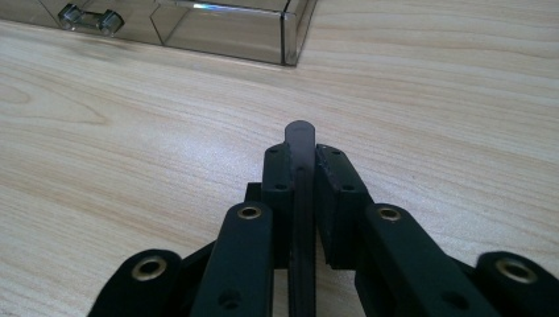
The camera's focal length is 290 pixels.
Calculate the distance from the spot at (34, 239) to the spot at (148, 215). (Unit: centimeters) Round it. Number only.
4
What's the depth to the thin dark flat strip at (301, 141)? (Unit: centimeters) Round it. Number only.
11
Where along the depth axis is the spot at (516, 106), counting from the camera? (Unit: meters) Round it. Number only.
0.13
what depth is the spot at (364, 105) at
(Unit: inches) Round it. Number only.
5
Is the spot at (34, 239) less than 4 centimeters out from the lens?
no
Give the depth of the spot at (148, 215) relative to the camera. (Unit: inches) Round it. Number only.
4
